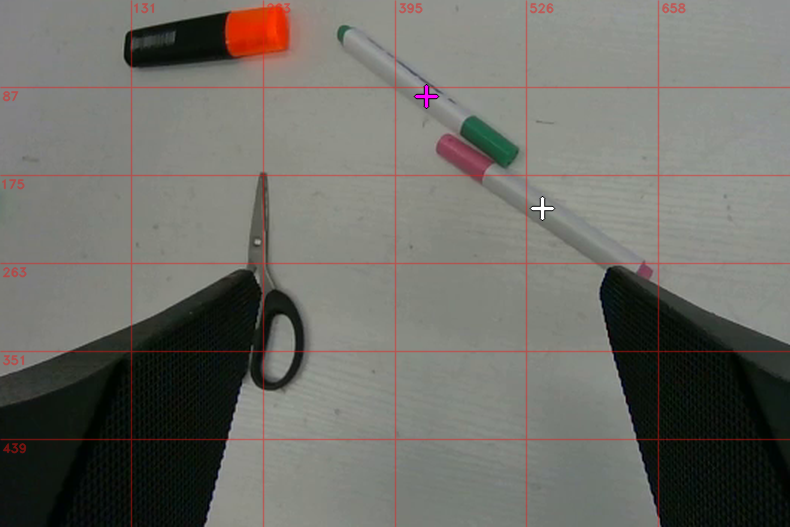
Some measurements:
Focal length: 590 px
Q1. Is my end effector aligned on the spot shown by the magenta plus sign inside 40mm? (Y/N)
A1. N

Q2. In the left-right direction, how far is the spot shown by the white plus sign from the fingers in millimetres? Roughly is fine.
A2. 55 right

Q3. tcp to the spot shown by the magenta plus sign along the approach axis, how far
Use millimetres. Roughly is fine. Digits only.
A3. 162

